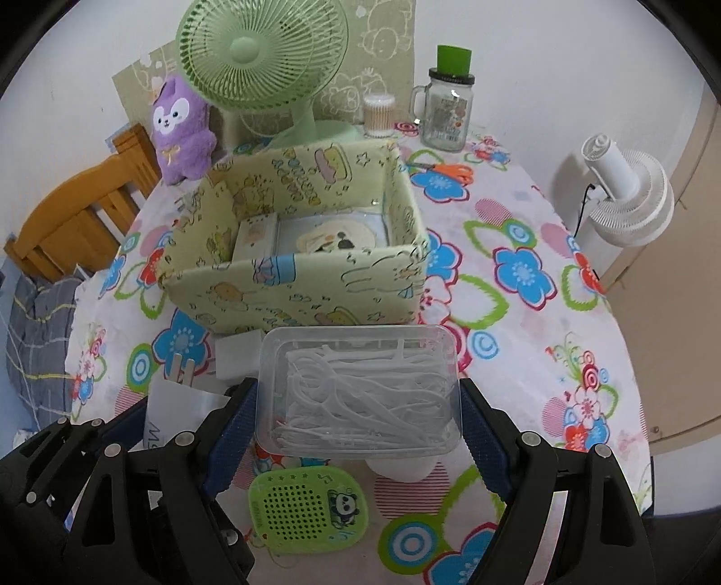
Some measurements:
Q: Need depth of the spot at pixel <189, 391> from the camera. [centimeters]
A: 11.1
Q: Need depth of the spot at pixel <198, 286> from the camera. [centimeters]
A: 16.8
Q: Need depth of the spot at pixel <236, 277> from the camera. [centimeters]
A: 16.4
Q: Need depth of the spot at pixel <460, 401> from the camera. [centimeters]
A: 10.5
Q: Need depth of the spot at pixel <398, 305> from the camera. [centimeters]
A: 21.0
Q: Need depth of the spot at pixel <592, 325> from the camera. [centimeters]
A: 22.7
